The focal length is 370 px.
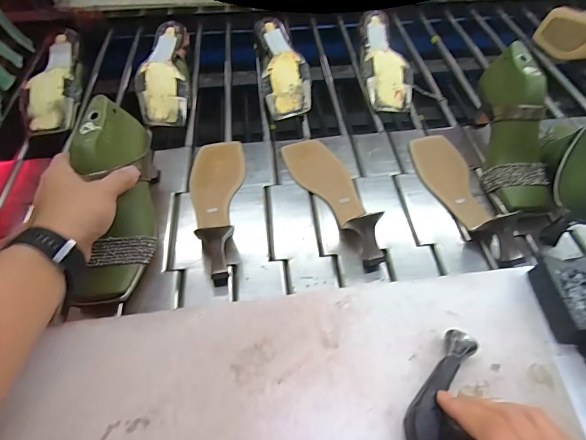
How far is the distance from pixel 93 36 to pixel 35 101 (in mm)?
263

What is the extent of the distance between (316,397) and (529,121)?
44.4 centimetres

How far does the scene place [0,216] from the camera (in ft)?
1.716

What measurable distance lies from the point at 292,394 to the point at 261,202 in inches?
10.64

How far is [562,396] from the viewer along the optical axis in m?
0.318

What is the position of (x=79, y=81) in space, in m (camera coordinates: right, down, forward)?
(-0.352, -0.228, 0.611)

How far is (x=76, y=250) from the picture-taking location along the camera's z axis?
331mm

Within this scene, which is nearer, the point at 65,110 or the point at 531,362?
the point at 531,362

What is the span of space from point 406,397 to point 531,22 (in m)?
0.935

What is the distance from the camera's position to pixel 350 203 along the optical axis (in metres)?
0.513

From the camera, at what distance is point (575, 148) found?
44.5 cm

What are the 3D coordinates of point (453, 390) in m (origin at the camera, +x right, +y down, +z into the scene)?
(0.143, 0.152, 0.324)

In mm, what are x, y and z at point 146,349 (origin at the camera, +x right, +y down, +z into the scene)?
(-136, 121, 343)

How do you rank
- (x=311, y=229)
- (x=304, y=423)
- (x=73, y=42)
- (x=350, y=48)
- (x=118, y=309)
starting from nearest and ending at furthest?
(x=304, y=423) < (x=118, y=309) < (x=311, y=229) < (x=73, y=42) < (x=350, y=48)

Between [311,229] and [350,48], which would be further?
[350,48]

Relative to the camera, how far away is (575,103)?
0.679 m

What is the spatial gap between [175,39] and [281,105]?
0.243 metres

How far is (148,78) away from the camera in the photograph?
23.80 inches

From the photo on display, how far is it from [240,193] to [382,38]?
1.345 ft

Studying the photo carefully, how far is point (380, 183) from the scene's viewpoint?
21.16 inches

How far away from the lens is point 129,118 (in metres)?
0.462

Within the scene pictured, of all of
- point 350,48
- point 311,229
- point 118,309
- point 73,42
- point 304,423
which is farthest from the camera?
point 350,48

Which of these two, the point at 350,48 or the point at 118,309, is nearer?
the point at 118,309
